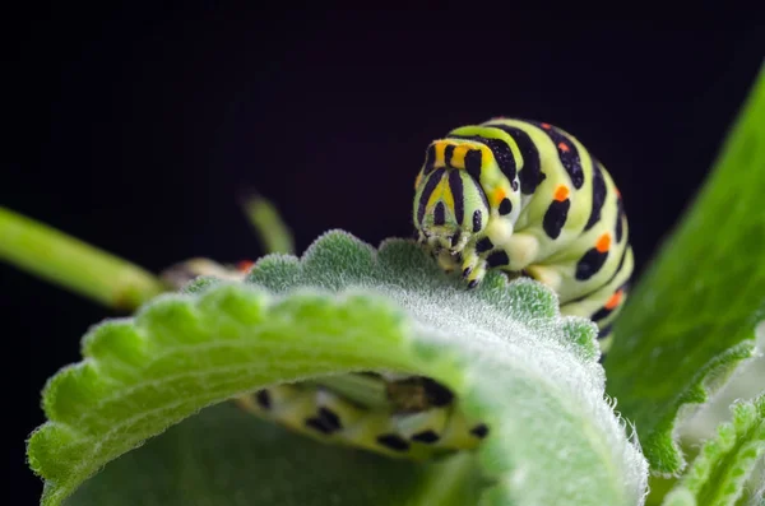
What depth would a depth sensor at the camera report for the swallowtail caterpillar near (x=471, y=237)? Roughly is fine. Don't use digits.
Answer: Seven centimetres.
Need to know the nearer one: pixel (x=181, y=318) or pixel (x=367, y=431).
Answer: Pixel (x=181, y=318).
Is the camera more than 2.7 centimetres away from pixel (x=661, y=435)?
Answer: Yes.
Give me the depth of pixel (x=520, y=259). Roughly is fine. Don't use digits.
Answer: Seven centimetres.
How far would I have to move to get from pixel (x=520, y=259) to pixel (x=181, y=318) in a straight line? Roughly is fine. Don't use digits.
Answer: Two centimetres.
